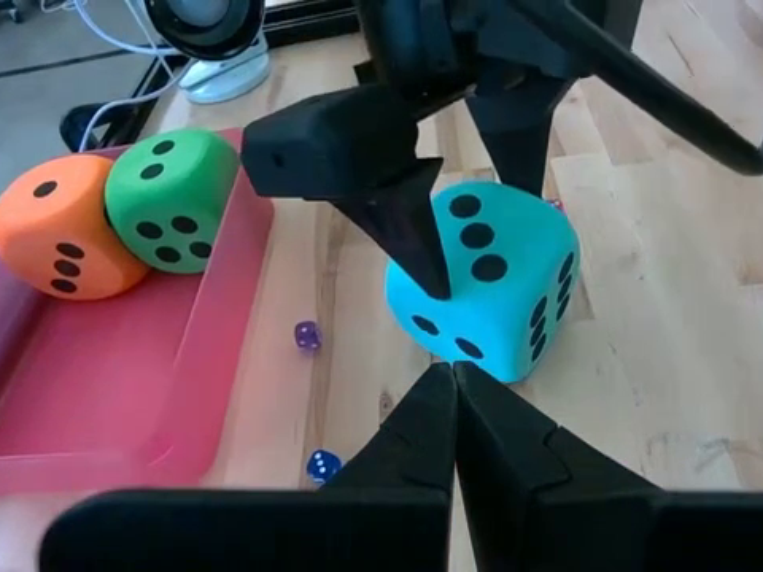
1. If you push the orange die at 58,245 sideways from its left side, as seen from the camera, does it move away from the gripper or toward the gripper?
toward the gripper
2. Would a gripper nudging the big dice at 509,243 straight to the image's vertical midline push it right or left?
left
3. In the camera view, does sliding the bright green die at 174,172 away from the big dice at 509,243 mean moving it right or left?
left
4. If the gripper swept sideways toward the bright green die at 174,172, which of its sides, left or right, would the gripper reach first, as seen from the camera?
right
